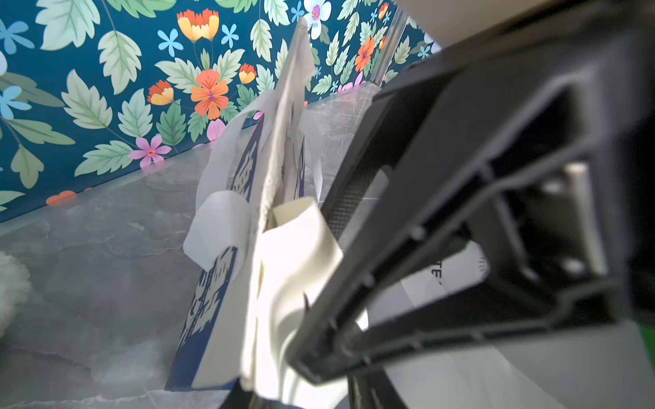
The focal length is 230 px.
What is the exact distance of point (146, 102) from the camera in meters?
0.33

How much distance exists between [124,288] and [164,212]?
4.32 inches

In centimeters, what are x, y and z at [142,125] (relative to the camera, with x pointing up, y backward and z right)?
(11.5, -34.8, -26.4)

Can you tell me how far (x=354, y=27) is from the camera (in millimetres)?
552

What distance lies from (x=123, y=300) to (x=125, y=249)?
0.217 feet

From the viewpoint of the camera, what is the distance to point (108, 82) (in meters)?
0.29

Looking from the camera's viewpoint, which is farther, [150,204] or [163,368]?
[150,204]

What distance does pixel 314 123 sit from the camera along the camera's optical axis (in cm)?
55.5

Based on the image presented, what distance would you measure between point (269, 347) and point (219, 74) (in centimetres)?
42.6

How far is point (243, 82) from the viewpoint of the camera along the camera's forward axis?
0.43 meters

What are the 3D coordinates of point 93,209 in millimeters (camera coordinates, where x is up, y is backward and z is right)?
(-4, -329, -320)

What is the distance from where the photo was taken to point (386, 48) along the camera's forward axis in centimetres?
70.0

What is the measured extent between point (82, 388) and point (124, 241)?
154mm

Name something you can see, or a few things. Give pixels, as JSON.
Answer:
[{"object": "bag", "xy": [216, 312]}]

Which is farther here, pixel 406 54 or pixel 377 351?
pixel 406 54

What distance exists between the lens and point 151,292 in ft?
0.93

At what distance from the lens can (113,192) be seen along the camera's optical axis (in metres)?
0.35

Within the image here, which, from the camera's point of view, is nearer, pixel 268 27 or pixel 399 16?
pixel 268 27
